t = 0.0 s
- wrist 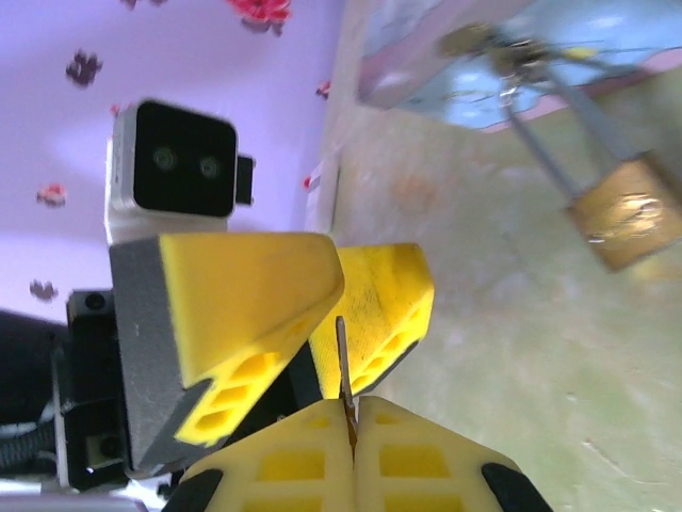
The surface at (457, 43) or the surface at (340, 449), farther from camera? surface at (457, 43)
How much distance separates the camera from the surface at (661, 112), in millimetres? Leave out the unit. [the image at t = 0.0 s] 131
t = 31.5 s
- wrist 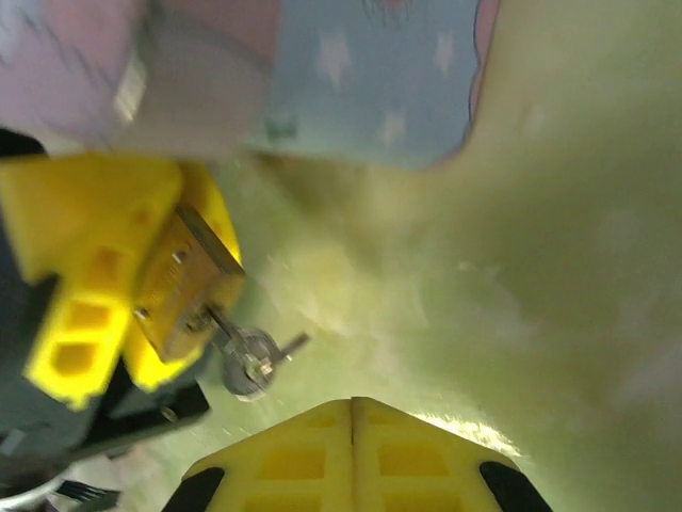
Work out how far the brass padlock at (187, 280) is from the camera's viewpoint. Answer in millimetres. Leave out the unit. 95
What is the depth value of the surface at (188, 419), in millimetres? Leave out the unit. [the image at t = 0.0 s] 94
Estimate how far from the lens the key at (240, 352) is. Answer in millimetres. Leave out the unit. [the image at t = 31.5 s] 97
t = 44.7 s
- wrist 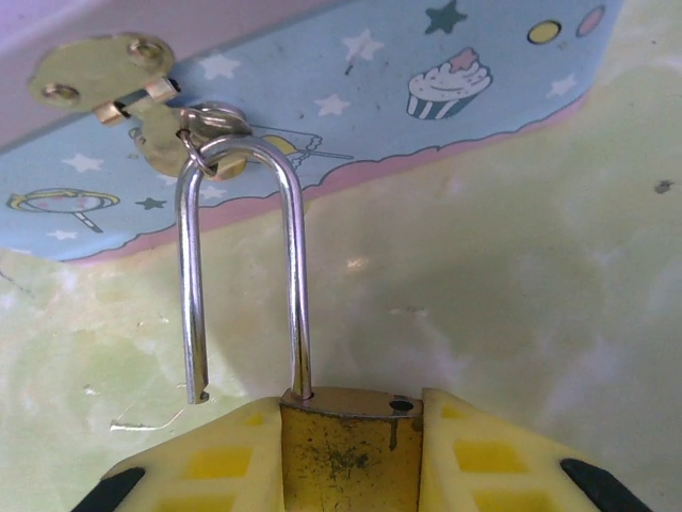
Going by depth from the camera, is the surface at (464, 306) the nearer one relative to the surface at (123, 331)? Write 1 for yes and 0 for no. 1
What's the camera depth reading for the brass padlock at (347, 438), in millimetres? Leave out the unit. 77
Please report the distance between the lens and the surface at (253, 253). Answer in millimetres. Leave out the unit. 121
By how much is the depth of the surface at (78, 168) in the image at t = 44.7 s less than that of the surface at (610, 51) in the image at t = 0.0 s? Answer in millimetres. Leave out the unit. 41
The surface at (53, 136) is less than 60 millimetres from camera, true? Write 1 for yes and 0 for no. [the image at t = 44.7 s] 0
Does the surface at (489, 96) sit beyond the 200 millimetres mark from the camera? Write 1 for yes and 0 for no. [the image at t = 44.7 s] 0
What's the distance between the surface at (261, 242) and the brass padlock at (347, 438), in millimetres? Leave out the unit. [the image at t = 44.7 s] 63
